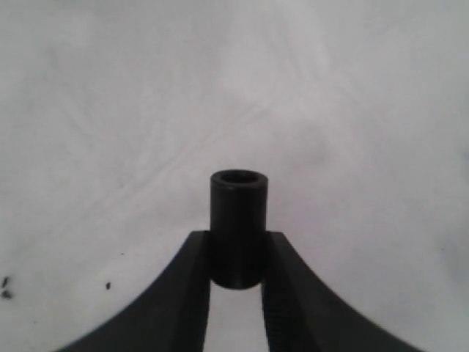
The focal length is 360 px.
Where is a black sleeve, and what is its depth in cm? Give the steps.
Pixel: (239, 198)
Opposite edges: (237, 289), (239, 169)
Apparent size = sqrt((239 - 237)**2 + (289 - 169)**2) = 120 px
True size ~ 3.9 cm
Distance = focal length * true size / apparent size = 360 * 3.9 / 120 = 11.7 cm
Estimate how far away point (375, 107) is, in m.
0.21
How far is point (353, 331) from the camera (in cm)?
6.6
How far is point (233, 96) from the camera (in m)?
0.19
